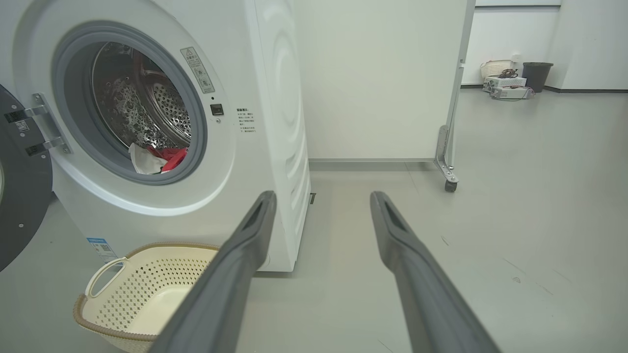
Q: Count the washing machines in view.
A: One.
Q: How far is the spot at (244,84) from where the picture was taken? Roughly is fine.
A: About 41 centimeters from the camera.
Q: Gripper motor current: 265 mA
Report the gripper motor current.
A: 265 mA
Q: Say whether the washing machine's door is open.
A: Yes, it's open.
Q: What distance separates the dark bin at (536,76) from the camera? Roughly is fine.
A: It's about 222 centimeters away.
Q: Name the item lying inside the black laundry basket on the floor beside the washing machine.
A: That basket is cream, not black, and looks empty.
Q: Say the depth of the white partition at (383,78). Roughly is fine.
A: Close to 92 centimeters.
